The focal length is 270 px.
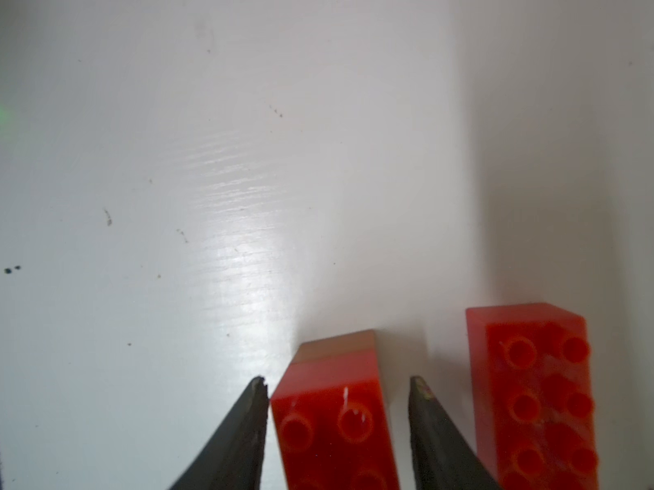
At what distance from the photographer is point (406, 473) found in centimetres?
11.2

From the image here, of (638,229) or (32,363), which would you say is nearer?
(638,229)

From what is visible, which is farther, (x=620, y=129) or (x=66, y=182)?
(x=66, y=182)

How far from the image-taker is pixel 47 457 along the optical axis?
0.127m

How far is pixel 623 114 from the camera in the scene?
97 mm

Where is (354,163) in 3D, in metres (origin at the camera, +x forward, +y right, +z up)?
(0.107, 0.011, 0.030)

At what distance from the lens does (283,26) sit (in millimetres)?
107

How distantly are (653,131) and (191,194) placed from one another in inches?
7.02

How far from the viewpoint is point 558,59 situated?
9.8 cm

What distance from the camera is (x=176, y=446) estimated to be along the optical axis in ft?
0.397

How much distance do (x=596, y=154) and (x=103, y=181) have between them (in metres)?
0.195

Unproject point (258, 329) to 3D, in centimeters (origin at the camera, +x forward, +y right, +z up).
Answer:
(11.5, -2.8, -3.2)

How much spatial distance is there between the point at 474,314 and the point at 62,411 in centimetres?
17.6

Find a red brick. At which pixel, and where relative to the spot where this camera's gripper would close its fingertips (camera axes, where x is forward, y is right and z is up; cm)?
[333, 424], offset (-2.2, -0.3, 0.5)

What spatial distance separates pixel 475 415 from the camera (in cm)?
10.6

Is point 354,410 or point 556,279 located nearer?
point 354,410

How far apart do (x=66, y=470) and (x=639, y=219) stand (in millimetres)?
253

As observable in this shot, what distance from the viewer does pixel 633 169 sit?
0.319 ft
